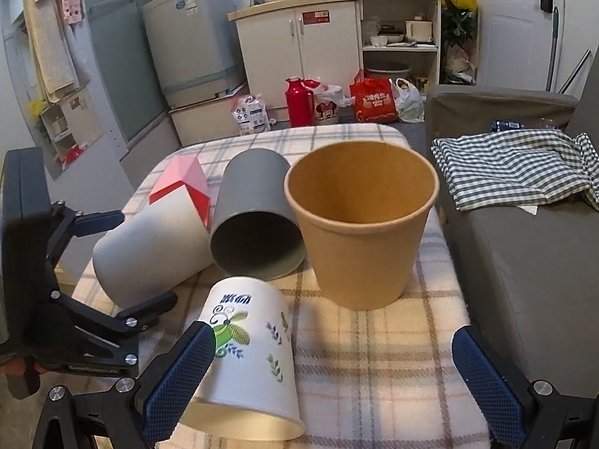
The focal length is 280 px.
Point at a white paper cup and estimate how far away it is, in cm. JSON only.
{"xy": [246, 394], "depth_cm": 10.0}
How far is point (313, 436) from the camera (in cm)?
13.9
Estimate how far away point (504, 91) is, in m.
0.69
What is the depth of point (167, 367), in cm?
7.3
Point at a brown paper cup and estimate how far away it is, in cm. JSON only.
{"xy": [362, 200], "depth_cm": 21.3}
